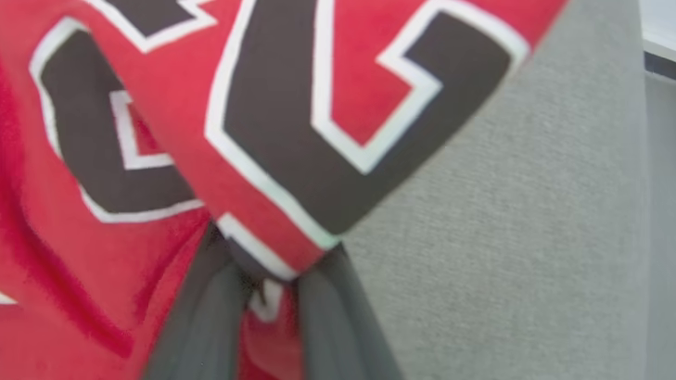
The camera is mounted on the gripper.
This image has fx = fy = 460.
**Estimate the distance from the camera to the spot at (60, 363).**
14.8 centimeters.

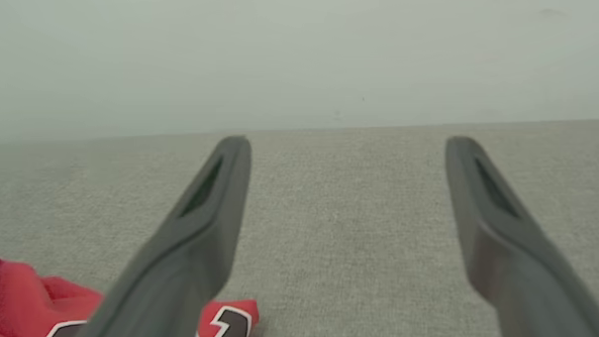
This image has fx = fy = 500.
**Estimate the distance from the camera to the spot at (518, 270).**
7.3 centimeters.

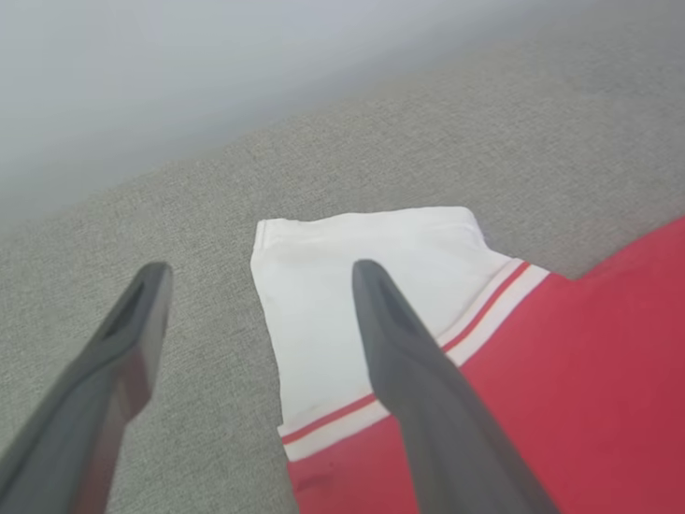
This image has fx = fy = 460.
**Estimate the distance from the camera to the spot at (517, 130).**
35.5 centimeters.

